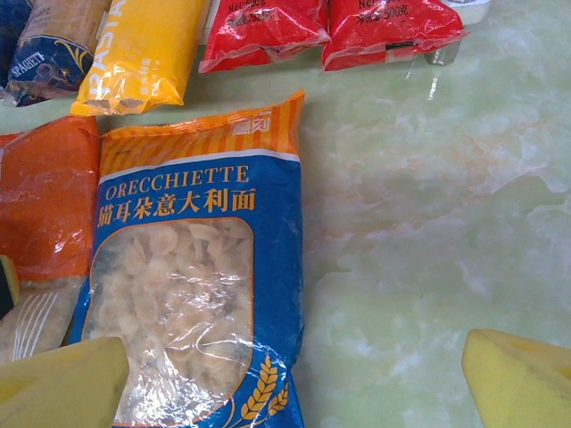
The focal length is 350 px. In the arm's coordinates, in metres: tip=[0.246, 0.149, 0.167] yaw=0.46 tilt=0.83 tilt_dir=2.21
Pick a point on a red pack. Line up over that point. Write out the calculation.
Red pack: pixel (254, 31)
Where the gripper would land: (339, 351)
Gap right in the image ≈ -0.030 m
Gap up in the image ≈ 0.182 m
Image right, in the arm's axes = (cos(yaw), sin(yaw)) = (cos(0.46), sin(0.46)) = (0.896, 0.444)
Image up, in the arm's axes = (-sin(yaw), cos(yaw)) = (-0.444, 0.896)
Move = gap right × image right + gap up × image up = -0.030 × (0.896, 0.444) + 0.182 × (-0.444, 0.896) = (-0.108, 0.150) m
New position = tip + move = (0.246, 0.149) + (-0.108, 0.150) = (0.138, 0.299) m
Distance to move = √((-0.108)² + 0.150²) = 0.185 m
Lined up to begin with (within 0.02 m)? 0.185 ≥ 0.02, so no
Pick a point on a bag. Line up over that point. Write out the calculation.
Bag: pixel (193, 283)
Where the gripper would land: (339, 351)
Gap right in the image ≈ -0.087 m
Gap up in the image ≈ 0.043 m
Image right, in the arm's axes = (cos(yaw), sin(yaw)) = (cos(0.46), sin(0.46)) = (0.896, 0.444)
Image up, in the arm's axes = (-sin(yaw), cos(yaw)) = (-0.444, 0.896)
Move = gap right × image right + gap up × image up = -0.087 × (0.896, 0.444) + 0.043 × (-0.444, 0.896) = (-0.097, 0.000) m
New position = tip + move = (0.246, 0.149) + (-0.097, 0.000) = (0.149, 0.149) m
Distance to move = √((-0.097)² + 0.000²) = 0.097 m
Lined up to begin with (within 0.02 m)? 0.097 ≥ 0.02, so no
